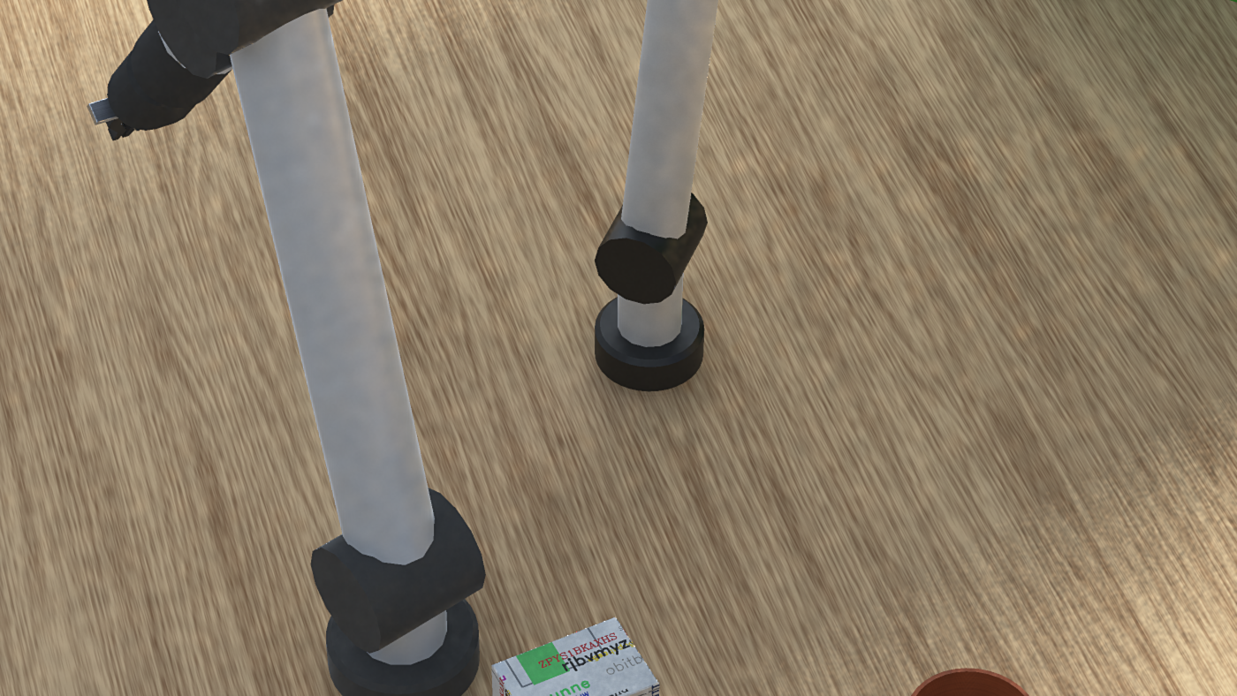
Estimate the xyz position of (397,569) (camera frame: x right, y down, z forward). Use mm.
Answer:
(-149, 149, 2055)

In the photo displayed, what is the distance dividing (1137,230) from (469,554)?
2.327ft

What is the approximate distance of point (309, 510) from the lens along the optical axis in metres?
2.270

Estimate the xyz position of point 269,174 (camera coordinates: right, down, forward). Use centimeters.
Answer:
(-21.5, -10.7, 188.4)

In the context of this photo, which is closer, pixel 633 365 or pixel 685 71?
pixel 685 71

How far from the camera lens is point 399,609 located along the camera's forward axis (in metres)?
2.056

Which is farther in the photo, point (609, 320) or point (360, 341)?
point (609, 320)

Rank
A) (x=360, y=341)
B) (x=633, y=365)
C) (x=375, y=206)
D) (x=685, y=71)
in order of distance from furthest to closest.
(x=375, y=206) → (x=633, y=365) → (x=685, y=71) → (x=360, y=341)

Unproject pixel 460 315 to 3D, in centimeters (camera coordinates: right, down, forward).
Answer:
(-12.5, -2.6, 241.7)

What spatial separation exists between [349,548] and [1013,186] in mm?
743

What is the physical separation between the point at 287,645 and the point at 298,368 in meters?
0.277

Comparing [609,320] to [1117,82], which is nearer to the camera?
[609,320]

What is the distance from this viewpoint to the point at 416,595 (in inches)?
81.16

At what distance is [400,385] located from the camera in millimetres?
1996

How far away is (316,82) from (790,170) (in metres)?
0.767

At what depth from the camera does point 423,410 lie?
7.688 ft

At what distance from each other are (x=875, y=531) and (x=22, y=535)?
63.0 centimetres

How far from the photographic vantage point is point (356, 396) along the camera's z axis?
1.975 m

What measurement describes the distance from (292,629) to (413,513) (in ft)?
0.652

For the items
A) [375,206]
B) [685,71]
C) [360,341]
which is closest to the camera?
[360,341]

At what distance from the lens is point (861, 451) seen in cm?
231.6

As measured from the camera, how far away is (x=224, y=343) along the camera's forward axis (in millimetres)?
2393

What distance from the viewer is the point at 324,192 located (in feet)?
6.189
